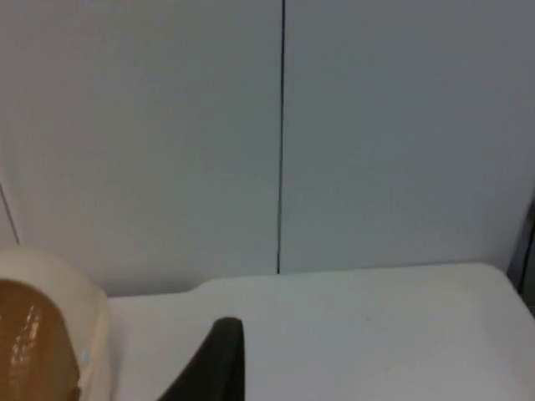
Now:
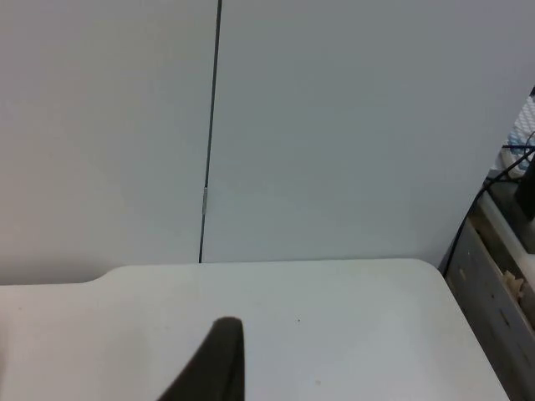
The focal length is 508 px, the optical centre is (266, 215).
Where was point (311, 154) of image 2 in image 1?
[367, 167]
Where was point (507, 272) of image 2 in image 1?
out of view
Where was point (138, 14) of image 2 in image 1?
[217, 62]
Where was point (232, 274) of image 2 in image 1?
[307, 281]
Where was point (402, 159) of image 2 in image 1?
[452, 165]
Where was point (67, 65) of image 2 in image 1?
[166, 108]
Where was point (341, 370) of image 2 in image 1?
[411, 357]
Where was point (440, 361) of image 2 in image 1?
[508, 349]
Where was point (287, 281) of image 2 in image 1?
[357, 285]
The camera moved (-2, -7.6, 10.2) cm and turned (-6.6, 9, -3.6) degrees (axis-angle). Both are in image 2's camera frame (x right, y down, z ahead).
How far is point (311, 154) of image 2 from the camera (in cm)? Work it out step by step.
Match in image 1: (367, 167)
Lens distortion: small
Without the rotation = (367, 167) rotated by (6.6, -9, 3.6) degrees = (292, 112)
Parallax in y = 112 − 154 = -42 px
Pixels from centre = 112 − 215 = -103 px
Depth = (focal length × move down − pixels from centre × move ahead) ÷ parallax = (508 × (-7.6) − (-103) × 10.2) ÷ (-42) = (-3860.8 − (-1050.6)) ÷ (-42) = -2810.2 ÷ (-42) = 66.9 cm
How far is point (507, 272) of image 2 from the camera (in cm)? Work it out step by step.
Match in image 1: out of view, so can't triangulate
Estimated depth ≈ 92.9 cm
